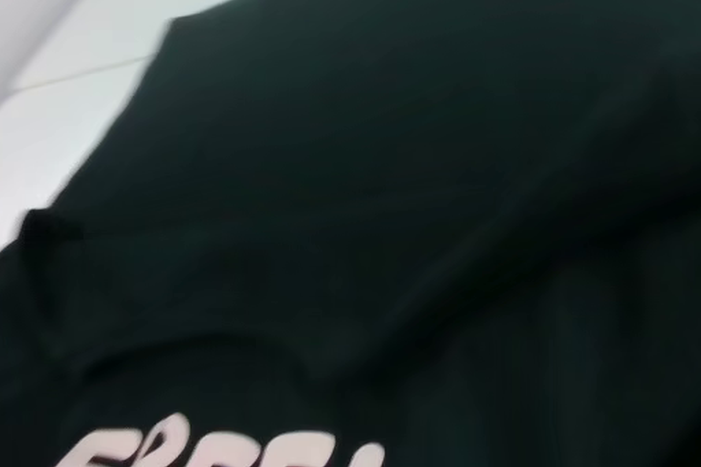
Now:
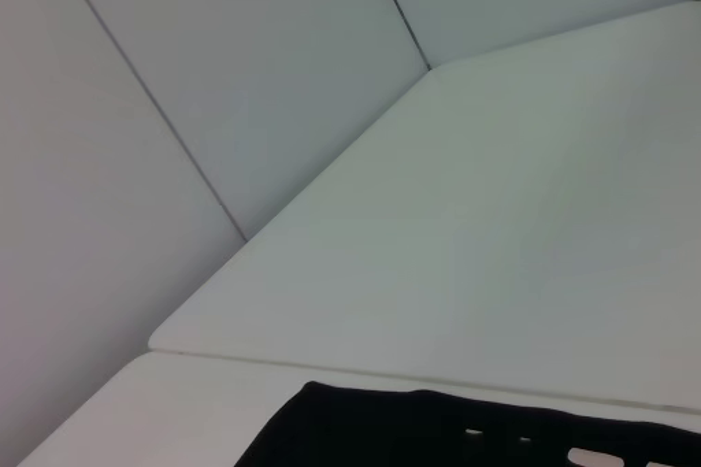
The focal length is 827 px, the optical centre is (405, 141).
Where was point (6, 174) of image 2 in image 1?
out of view
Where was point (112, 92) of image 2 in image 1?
out of view
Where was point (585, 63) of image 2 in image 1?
out of view
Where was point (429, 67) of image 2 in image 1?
out of view
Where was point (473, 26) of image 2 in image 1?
out of view
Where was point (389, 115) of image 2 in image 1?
out of view
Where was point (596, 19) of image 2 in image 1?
out of view
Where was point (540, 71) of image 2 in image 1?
out of view
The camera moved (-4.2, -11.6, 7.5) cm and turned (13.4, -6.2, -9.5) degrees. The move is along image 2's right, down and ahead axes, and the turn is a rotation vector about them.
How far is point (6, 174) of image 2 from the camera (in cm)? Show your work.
In image 1: out of view, so can't triangulate
Depth by eye ≈ 81.5 cm
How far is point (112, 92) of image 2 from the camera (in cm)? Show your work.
In image 1: out of view, so can't triangulate
Depth by eye ≈ 88.6 cm
